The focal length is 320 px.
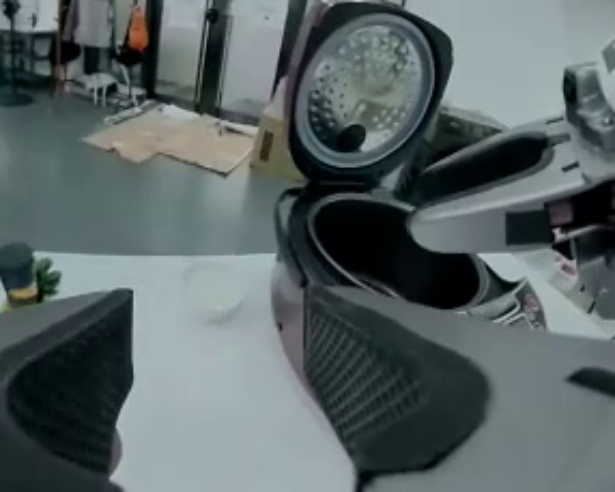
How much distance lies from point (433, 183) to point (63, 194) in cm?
206.0

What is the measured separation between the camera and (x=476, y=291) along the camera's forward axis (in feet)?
1.315

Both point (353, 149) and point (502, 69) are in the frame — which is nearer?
point (353, 149)

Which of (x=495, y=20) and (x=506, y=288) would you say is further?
(x=495, y=20)

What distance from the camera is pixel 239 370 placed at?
0.437 metres

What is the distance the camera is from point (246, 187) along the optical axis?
2280 millimetres

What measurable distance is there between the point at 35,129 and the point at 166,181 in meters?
1.390

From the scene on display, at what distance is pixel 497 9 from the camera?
84.87 inches

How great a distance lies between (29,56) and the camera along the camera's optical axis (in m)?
2.293

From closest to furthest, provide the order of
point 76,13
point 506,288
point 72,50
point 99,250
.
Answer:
point 506,288 → point 99,250 → point 76,13 → point 72,50

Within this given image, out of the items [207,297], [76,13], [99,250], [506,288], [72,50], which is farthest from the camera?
[72,50]

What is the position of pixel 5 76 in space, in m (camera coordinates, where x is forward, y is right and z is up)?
(2.290, -3.404, 1.711)

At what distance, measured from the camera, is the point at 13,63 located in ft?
7.203

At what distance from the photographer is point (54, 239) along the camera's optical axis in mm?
1344

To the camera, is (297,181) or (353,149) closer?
(353,149)

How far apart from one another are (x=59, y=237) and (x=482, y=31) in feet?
11.091

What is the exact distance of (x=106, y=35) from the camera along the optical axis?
94.86 inches

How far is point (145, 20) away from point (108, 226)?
7.452 ft

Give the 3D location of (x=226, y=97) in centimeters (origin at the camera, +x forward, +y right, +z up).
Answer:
(302.7, -79.8, 151.0)

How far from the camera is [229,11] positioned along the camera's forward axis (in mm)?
2496

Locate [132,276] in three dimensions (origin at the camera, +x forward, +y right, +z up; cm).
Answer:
(48.8, -27.4, -6.2)

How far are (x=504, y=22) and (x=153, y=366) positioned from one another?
3237 millimetres

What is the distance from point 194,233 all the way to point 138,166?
0.818 meters
